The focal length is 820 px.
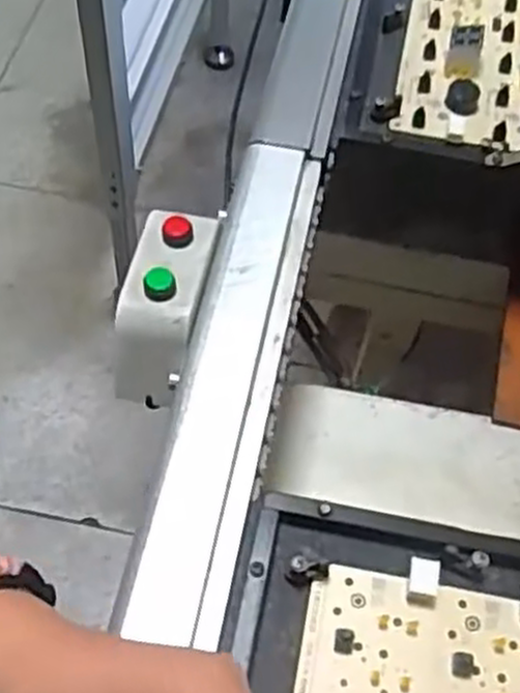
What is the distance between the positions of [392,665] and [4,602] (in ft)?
0.55

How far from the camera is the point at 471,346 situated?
70.2 centimetres

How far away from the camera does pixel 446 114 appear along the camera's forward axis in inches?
21.89

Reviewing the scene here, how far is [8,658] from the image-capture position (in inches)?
11.61

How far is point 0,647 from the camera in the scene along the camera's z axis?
11.76 inches

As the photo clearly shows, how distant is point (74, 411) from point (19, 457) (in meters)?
0.10

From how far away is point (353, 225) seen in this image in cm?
61.8

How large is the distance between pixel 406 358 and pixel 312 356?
0.332 feet

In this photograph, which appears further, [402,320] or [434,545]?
[402,320]

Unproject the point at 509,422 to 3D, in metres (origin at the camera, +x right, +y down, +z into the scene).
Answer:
(0.167, 0.052, 0.544)

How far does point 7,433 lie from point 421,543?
972 millimetres

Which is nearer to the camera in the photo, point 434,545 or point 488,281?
point 434,545

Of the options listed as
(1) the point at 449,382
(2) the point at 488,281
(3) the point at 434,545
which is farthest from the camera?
(1) the point at 449,382

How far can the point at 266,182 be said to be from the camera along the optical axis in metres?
0.51

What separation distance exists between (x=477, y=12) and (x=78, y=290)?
0.88 m

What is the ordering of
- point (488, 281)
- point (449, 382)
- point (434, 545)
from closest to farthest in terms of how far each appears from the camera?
point (434, 545) < point (488, 281) < point (449, 382)

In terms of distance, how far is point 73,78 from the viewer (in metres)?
1.64

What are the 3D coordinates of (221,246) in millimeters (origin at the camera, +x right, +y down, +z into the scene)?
(-22, -55, 471)

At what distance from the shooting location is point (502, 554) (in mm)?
378

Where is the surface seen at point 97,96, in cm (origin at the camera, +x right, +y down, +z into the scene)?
(-21.5, -32.6, 111.7)

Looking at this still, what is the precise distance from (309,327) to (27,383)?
0.71 metres

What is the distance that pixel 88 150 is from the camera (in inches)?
60.30
